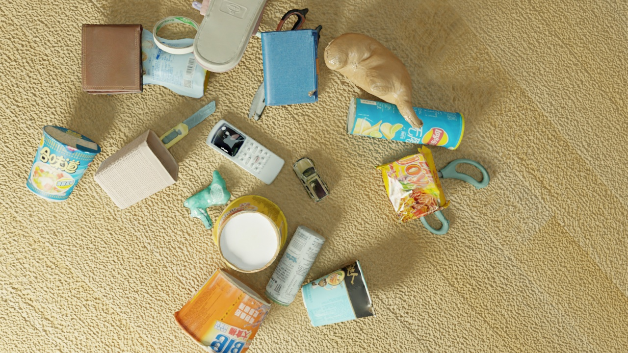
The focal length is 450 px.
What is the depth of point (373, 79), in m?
0.77
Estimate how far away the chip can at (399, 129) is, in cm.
85.1
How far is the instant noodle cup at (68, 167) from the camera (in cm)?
79.1
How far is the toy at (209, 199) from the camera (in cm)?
84.3
